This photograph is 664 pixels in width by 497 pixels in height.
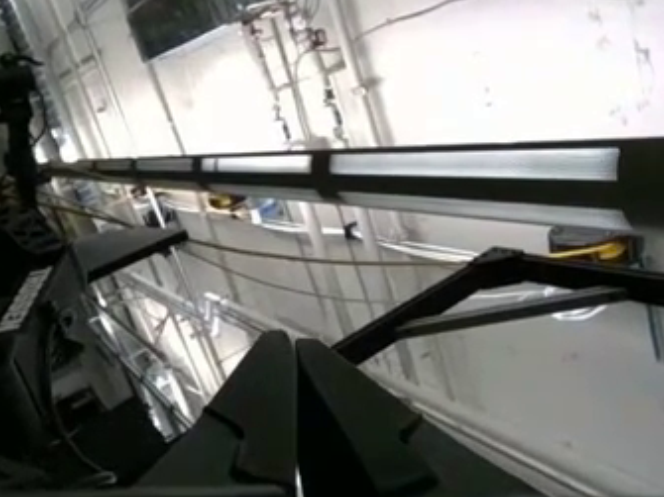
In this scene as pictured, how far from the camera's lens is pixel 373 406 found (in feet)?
0.261

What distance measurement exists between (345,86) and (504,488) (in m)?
3.219

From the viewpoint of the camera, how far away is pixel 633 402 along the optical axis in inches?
105.61

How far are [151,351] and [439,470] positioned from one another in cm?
557.0

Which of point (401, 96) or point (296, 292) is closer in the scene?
point (401, 96)

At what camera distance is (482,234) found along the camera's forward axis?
9.464ft

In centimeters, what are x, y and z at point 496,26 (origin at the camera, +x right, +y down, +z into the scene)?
(59.9, -82.4, 248.6)

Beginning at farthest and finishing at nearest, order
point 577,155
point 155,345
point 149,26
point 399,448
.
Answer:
point 155,345, point 149,26, point 577,155, point 399,448

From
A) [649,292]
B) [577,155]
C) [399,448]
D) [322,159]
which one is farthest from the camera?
[322,159]

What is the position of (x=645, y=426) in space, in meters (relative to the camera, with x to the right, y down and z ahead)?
(1.205, 0.697, 2.676)

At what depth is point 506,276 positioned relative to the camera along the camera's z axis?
3.461ft

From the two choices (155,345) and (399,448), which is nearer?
(399,448)

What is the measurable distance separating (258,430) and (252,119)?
383.3 centimetres

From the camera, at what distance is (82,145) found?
18.174 ft

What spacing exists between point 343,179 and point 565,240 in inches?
31.80

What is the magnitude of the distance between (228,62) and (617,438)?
2775 mm

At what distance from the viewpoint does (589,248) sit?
231.3 cm

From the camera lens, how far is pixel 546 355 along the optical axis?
2.937 meters

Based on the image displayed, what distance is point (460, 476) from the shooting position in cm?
6.4

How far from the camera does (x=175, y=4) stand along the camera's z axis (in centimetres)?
347.5

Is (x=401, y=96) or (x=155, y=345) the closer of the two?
(x=401, y=96)

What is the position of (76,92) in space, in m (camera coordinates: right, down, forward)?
(-2.201, -1.351, 5.283)

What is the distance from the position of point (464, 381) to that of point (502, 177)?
178.5 cm
